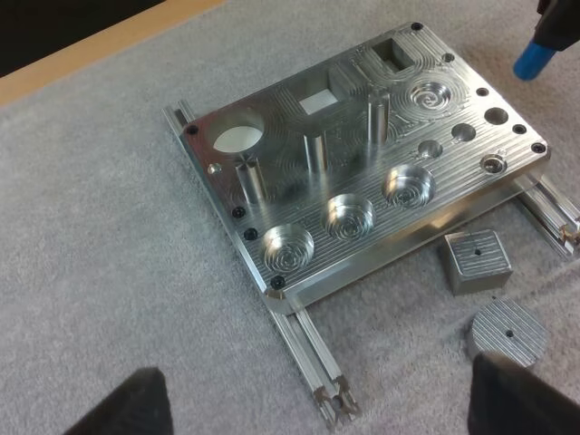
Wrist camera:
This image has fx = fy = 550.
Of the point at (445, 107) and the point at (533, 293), the point at (445, 107) is higher.
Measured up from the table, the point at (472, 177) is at 2.3 inches.
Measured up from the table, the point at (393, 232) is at 2.2 inches.
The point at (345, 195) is 2.2 inches above the table.
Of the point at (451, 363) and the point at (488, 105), the point at (451, 363) is lower.
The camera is 16.0 inches above the table.
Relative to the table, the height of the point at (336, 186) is 2.3 inches.
